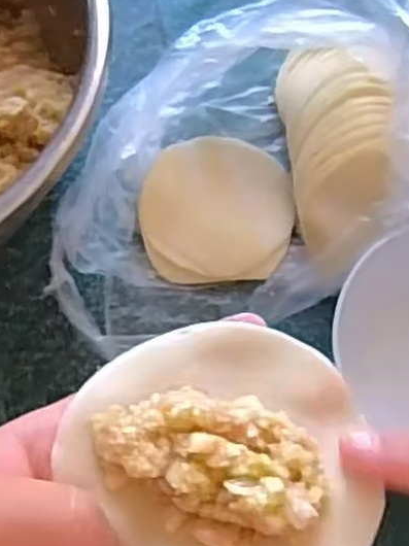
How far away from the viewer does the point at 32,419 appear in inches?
8.51

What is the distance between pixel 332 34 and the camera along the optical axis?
371 mm

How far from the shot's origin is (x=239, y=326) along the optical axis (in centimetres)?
21.9

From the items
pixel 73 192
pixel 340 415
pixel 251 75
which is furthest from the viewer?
pixel 251 75

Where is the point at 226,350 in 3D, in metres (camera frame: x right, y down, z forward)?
(0.006, 0.022, 0.217)

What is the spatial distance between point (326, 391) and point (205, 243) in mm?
216

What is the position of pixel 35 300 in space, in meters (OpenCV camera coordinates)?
(-0.090, 0.014, 0.405)

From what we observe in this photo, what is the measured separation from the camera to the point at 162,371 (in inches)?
8.55

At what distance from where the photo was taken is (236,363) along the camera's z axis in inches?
8.49

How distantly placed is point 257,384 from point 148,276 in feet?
0.690

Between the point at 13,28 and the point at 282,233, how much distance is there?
0.635 feet

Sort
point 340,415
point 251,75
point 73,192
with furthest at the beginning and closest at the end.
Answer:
point 251,75
point 73,192
point 340,415

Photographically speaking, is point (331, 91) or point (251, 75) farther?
point (251, 75)

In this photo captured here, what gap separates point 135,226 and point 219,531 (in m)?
0.242

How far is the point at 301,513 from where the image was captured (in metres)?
0.185

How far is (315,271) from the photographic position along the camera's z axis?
1.300 feet

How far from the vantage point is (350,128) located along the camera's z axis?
0.393 meters

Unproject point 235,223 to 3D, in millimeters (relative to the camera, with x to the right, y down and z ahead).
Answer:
(16, -27, 417)

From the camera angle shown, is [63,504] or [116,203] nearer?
[63,504]

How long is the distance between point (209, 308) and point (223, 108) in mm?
122

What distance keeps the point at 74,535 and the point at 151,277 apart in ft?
0.789

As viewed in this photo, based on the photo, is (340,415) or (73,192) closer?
(340,415)

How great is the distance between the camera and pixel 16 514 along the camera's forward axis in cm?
17.9
